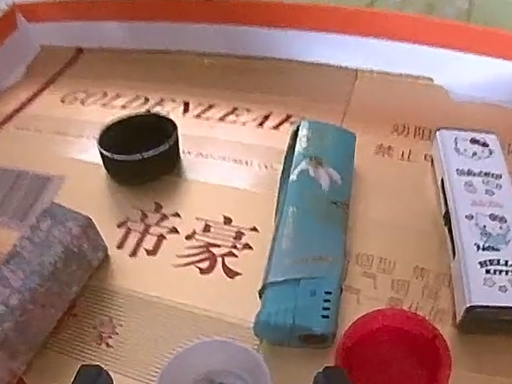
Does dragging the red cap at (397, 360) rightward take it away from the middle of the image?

Yes

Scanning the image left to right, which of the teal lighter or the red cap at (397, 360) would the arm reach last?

The red cap

